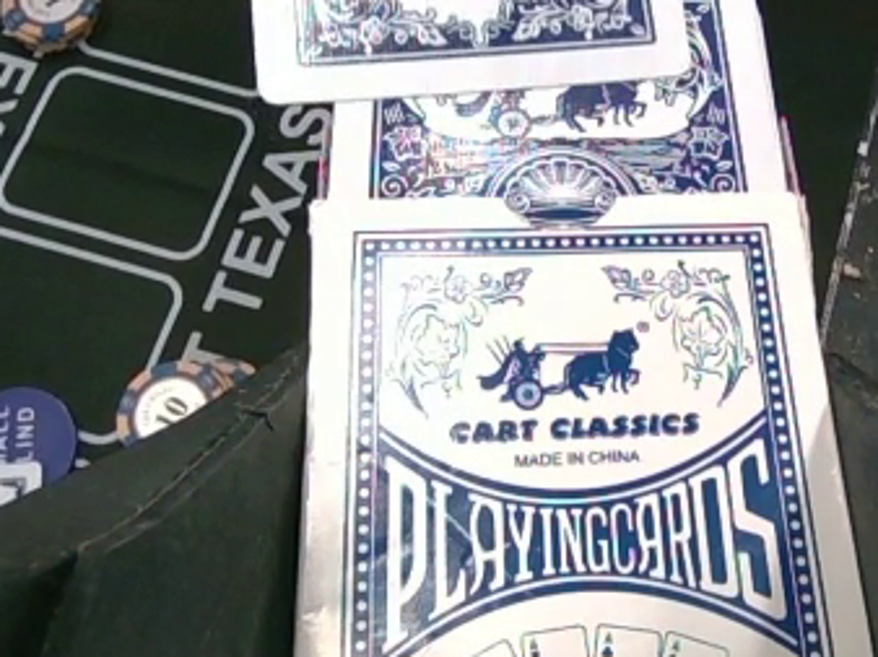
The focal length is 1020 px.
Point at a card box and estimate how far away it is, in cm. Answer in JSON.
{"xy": [583, 603], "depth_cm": 11.5}
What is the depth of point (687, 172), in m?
0.14
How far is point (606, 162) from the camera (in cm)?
13.8
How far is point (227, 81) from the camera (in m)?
0.45
